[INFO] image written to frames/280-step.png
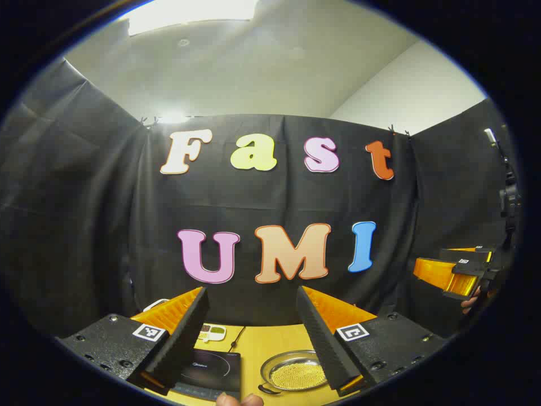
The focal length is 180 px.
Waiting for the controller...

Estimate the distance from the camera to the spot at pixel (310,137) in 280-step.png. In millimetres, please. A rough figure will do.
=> 899 mm
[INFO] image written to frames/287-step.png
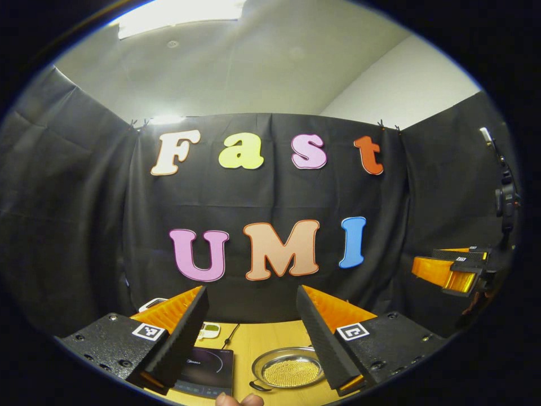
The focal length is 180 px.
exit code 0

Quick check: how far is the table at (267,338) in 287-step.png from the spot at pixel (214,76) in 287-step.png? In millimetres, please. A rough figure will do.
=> 2524 mm
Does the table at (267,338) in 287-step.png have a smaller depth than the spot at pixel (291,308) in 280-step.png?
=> Yep
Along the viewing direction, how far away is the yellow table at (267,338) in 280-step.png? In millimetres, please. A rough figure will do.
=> 632 mm
